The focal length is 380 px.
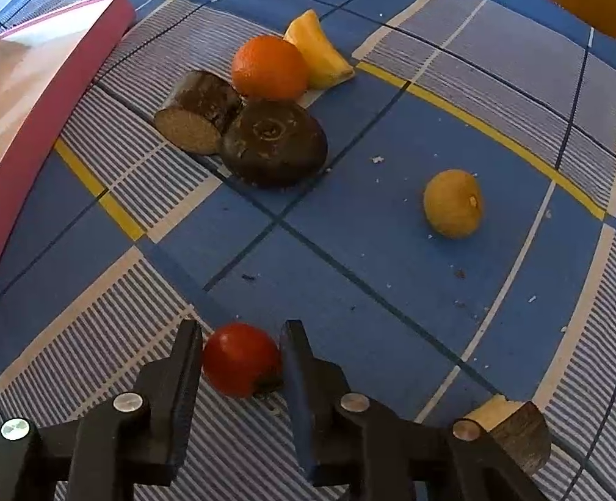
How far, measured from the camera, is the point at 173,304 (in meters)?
0.143

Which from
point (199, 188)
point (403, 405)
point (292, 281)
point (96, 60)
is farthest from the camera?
point (96, 60)

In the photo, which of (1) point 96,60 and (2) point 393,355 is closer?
(2) point 393,355

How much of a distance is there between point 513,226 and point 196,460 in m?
0.161

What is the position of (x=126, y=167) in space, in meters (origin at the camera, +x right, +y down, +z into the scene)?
(-0.092, -0.043, 0.173)

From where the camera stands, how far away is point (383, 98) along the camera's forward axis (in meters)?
0.187

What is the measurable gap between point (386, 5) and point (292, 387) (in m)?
0.257

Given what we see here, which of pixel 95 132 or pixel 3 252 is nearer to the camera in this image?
pixel 3 252

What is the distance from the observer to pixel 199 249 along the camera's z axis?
0.506 ft

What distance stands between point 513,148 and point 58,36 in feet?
1.247

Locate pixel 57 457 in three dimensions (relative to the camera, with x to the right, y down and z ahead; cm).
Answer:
(-5.0, 4.5, 5.7)

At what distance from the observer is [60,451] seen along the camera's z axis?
0.058 metres

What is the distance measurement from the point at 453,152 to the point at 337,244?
3.01 inches

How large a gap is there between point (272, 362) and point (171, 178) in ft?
0.341

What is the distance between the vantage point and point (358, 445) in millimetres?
72

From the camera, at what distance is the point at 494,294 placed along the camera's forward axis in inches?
5.54

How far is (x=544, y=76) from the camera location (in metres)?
0.191

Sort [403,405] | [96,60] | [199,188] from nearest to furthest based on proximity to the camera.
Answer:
1. [403,405]
2. [199,188]
3. [96,60]

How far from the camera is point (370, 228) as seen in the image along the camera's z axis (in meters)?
0.156

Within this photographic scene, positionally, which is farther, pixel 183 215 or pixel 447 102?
pixel 447 102

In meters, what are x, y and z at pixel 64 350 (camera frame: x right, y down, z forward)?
(-0.103, 0.045, 0.133)

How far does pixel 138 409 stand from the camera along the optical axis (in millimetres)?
70

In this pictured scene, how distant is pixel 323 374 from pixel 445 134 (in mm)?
136
